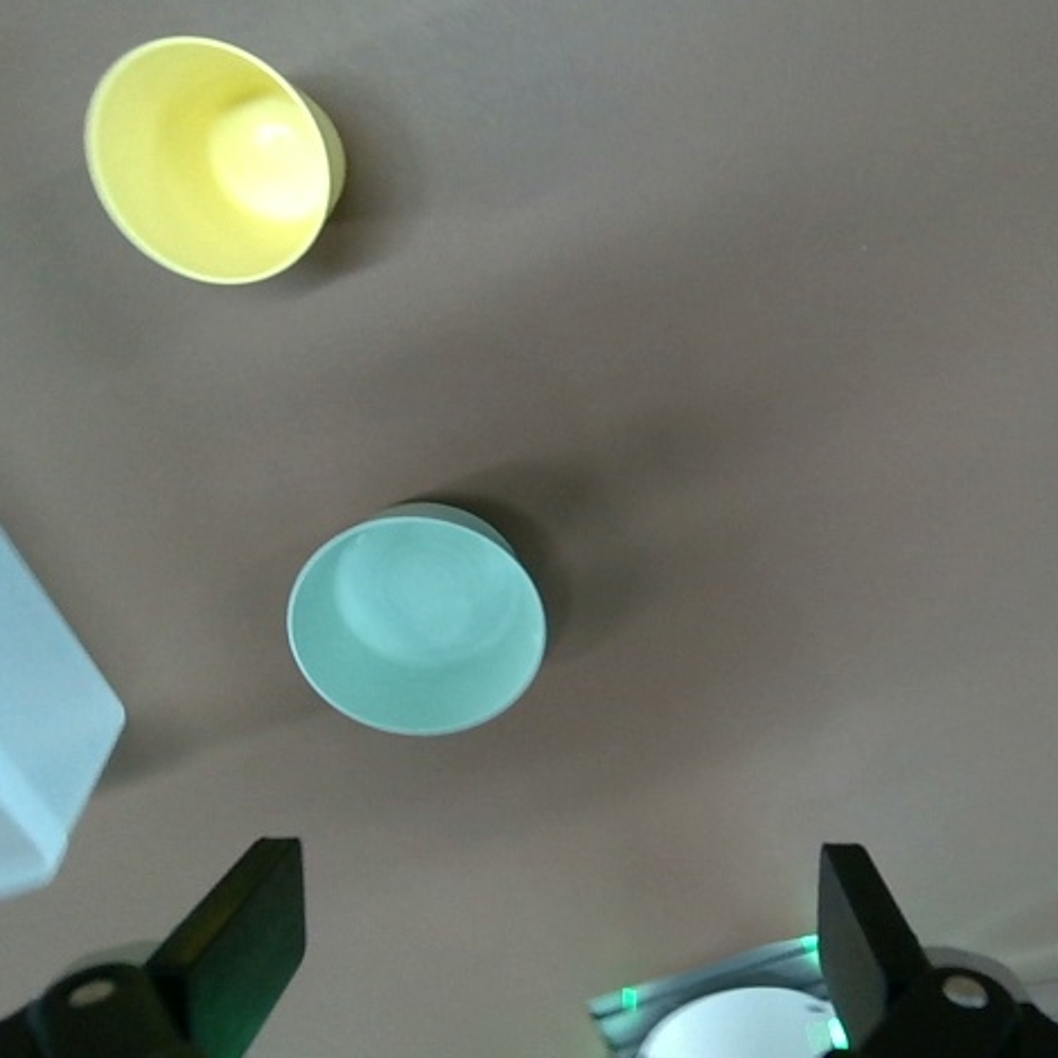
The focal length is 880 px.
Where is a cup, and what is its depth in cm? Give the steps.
Position in the image: (215, 165)
Endpoints: (98, 87), (316, 233)
Span in pixels = √((316 - 98)² + (233 - 87)²) = 262 px
Actual span ≈ 10.2 cm
Distance = focal length × actual span / span in pixels = 880 × 10.2 / 262 = 34.3 cm
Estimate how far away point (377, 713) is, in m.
0.441
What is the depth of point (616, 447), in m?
0.435
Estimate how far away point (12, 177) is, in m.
0.360
